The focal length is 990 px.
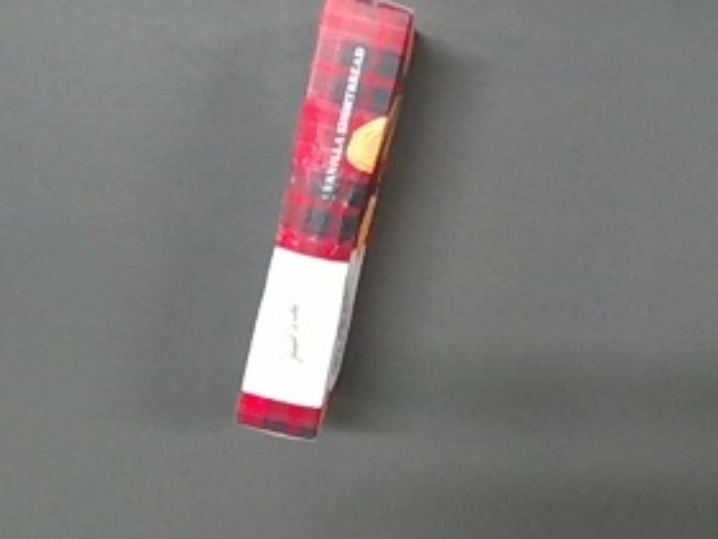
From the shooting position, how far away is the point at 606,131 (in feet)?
1.743

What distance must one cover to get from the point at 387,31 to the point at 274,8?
107 millimetres

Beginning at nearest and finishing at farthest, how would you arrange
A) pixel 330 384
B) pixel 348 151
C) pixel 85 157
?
pixel 348 151
pixel 330 384
pixel 85 157

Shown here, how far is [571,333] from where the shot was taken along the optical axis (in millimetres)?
548

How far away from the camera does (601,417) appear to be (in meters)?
0.553

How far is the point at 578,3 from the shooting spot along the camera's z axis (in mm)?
522

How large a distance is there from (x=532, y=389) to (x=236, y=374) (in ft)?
0.560

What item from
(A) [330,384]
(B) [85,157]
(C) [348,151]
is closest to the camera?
(C) [348,151]

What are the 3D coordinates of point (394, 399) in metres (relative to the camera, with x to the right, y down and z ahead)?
(0.021, 0.074, 0.559)

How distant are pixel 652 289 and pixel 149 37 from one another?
0.304m

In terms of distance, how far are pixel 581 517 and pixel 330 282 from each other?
21.9 centimetres

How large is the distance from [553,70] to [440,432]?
8.25 inches

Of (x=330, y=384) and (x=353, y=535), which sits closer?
(x=330, y=384)

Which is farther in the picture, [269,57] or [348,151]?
[269,57]

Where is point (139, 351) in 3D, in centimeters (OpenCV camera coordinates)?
(-12.2, 4.6, 56.2)

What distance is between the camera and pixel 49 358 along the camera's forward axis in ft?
1.854

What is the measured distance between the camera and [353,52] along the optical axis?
445 millimetres

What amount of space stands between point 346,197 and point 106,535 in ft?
0.866

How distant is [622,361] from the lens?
0.549 metres

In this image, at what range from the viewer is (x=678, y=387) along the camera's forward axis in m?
0.549

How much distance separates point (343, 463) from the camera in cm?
56.4

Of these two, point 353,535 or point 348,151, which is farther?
point 353,535

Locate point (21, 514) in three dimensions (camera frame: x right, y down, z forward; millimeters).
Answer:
(-195, 143, 580)
